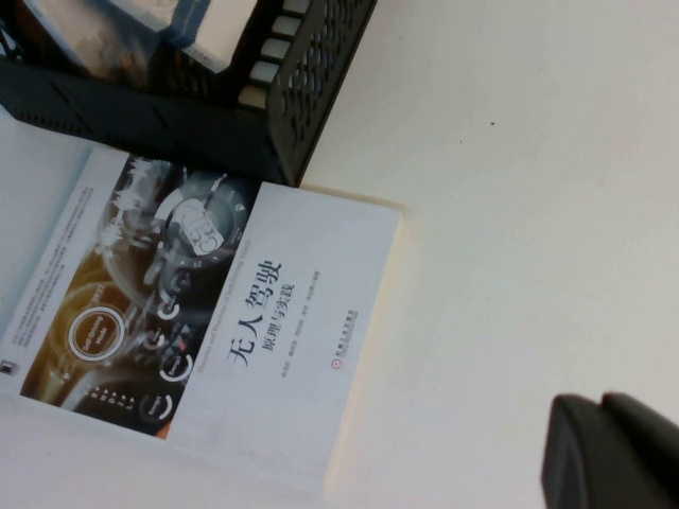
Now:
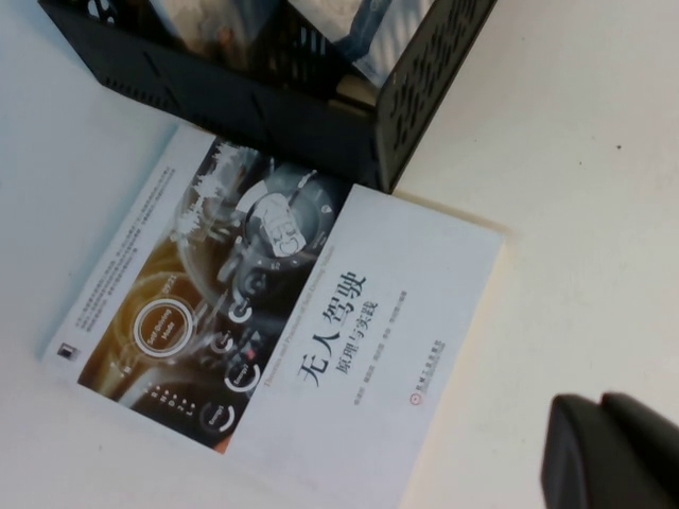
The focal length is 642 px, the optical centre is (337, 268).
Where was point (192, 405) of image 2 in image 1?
[131, 399]
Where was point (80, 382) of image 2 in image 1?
[22, 394]
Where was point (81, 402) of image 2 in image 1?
[24, 413]
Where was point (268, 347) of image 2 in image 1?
[198, 337]
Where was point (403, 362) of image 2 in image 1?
[322, 333]
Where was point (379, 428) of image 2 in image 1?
[306, 395]
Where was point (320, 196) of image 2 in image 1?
[233, 197]
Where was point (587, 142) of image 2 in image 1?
[463, 123]
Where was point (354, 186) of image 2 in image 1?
[263, 183]
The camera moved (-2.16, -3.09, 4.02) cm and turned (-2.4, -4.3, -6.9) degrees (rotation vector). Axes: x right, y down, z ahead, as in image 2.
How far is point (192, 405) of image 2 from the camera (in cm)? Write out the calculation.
In image 1: (131, 399)
Lens distortion: small
With the camera's turn undone = (131, 399) rotated by (2.4, 4.3, 6.9) degrees = (172, 347)
Shift in y = 347 - 405 = -58 px
Pixels from centre = 347 - 268 = 79 px
Depth = (focal length * move down - pixels from centre * move ahead) / shift = (642 * (-3.09) - 79 * 4.02) / (-58) = (-1983.78 - 317.58) / (-58) = -2301.36 / (-58) = 39.7 cm
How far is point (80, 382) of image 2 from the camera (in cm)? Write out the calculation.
In image 1: (22, 394)
Lens distortion: small
With the camera's turn undone = (22, 394) rotated by (2.4, 4.3, 6.9) degrees = (71, 328)
Shift in y = 328 - 382 = -54 px
Pixels from centre = 328 - 268 = 60 px
Depth = (focal length * move down - pixels from centre * move ahead) / shift = (642 * (-3.09) - 60 * 4.02) / (-54) = (-1983.78 - 241.2) / (-54) = -2224.98 / (-54) = 41.2 cm
